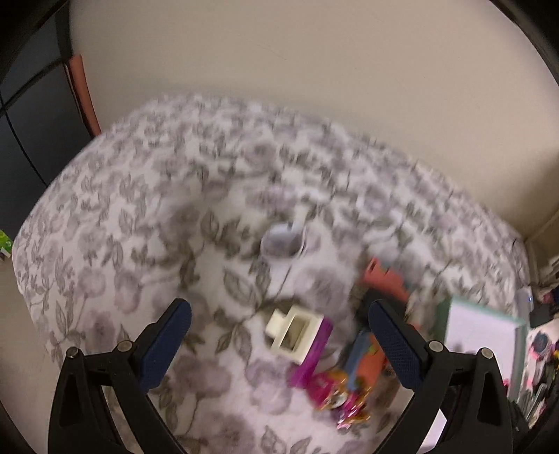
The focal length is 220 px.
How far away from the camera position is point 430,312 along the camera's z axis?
23.0cm

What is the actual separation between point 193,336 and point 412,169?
0.49m

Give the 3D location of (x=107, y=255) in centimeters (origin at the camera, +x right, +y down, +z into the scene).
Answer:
(-25.1, 2.2, 24.2)

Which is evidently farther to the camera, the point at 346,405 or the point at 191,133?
the point at 191,133

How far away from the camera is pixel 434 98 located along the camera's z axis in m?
0.29

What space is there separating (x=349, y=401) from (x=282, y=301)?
13.4 centimetres

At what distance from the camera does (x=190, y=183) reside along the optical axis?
315 millimetres

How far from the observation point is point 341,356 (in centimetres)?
20.5

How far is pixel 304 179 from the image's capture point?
0.33 meters

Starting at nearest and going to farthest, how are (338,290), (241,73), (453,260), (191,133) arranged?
(338,290), (453,260), (191,133), (241,73)

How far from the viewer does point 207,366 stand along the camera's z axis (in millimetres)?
190

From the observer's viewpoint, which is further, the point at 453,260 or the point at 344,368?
the point at 453,260

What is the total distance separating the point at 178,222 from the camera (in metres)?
0.28

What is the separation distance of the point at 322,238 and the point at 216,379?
0.701 feet

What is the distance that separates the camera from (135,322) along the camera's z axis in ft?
0.66

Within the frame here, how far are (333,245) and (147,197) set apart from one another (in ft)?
0.97

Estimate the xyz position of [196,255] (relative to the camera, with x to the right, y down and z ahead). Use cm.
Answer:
(-10.2, 1.8, 25.5)

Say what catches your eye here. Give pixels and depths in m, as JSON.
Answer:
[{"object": "purple strip", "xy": [311, 352], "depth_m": 0.195}]
